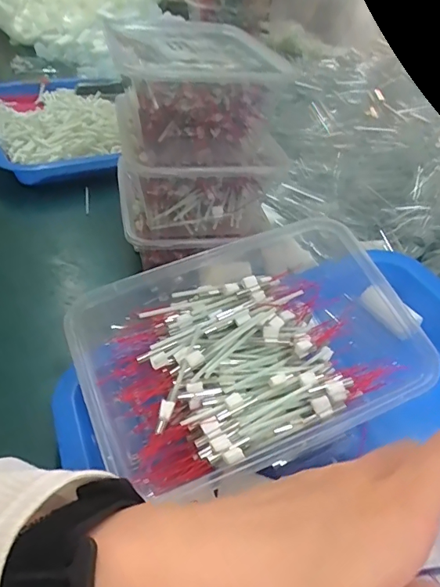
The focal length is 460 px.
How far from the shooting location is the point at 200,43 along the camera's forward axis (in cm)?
36.7

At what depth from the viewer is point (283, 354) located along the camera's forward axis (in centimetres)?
25.8

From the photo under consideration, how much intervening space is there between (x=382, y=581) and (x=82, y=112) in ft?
1.99

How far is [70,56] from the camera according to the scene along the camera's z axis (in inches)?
40.31

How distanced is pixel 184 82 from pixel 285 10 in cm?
111.7

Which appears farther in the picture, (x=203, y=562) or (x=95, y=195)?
(x=95, y=195)

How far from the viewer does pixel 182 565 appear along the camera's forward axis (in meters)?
0.14

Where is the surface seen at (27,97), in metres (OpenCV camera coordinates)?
(-0.299, -0.305, 0.714)

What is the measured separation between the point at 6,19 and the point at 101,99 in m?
0.64

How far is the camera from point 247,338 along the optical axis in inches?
9.99

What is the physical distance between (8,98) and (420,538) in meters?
0.75

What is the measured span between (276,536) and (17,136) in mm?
586

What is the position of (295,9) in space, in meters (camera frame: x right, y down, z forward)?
(0.205, -0.770, 1.245)

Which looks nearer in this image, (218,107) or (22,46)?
(218,107)

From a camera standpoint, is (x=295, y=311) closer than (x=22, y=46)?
Yes

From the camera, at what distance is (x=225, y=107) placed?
335 millimetres

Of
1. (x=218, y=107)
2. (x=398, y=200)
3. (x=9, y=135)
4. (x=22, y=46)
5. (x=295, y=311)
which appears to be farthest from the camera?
(x=22, y=46)

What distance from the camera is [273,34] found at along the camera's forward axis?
123.7 cm

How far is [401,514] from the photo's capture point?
14.6cm

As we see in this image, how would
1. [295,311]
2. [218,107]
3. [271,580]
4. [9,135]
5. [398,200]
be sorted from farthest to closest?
1. [9,135]
2. [398,200]
3. [218,107]
4. [295,311]
5. [271,580]

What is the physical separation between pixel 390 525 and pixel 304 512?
26 mm

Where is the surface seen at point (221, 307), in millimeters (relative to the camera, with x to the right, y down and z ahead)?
(1, 8, 263)

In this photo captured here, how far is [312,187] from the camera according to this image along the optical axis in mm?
503
